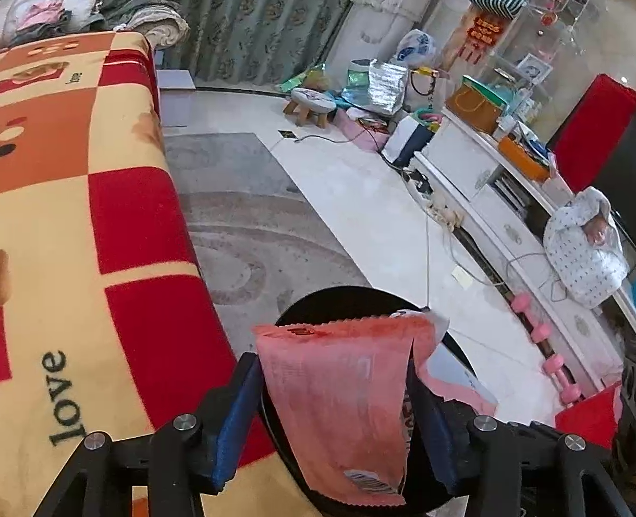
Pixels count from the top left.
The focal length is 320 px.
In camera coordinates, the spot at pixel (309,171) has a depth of 138.6 cm.
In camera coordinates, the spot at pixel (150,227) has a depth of 22.9 cm.
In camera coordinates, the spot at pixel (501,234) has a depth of 134.9 cm.
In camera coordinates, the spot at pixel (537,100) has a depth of 133.9 cm.
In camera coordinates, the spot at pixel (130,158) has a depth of 27.5 cm.
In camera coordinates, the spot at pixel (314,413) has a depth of 11.4 cm.
